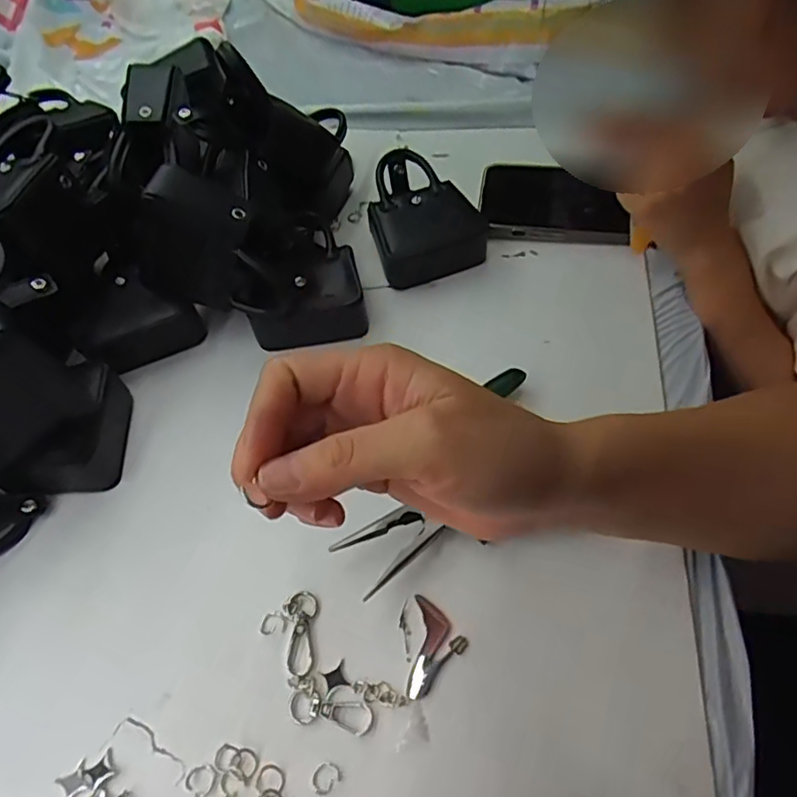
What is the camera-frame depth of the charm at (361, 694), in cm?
28.8
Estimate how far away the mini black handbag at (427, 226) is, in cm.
44.1
